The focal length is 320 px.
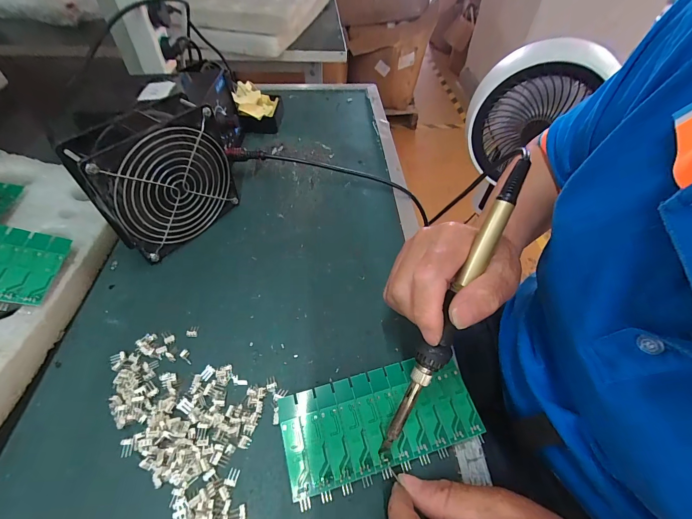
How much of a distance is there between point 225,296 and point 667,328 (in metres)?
0.323

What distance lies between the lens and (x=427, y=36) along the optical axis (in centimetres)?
186.1

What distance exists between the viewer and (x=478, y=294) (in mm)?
188

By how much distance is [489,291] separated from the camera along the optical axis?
189mm

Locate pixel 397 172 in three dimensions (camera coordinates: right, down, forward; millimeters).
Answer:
(68, -116, 423)

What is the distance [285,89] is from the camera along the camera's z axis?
552 millimetres

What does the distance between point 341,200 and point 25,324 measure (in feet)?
0.993

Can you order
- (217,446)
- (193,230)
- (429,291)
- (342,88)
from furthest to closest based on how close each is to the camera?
(342,88)
(193,230)
(217,446)
(429,291)

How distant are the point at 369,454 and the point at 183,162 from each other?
28.5 cm

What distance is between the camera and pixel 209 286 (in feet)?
1.008

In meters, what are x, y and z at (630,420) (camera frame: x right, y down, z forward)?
(0.184, 0.104, 0.207)

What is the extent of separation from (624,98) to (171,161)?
36.1 cm

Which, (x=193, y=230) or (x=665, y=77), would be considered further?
(x=193, y=230)

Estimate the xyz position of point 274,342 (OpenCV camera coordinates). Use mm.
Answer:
(-61, 71, 274)

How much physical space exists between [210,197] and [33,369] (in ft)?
0.648

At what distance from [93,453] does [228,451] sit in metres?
0.091

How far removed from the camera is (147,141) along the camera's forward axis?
10.02 inches

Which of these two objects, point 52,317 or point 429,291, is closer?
point 429,291

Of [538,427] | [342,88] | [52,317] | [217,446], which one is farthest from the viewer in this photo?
[342,88]

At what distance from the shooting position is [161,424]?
226mm

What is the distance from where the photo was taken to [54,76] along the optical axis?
2.162 ft

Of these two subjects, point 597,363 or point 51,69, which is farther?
point 51,69

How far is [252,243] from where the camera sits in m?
0.340
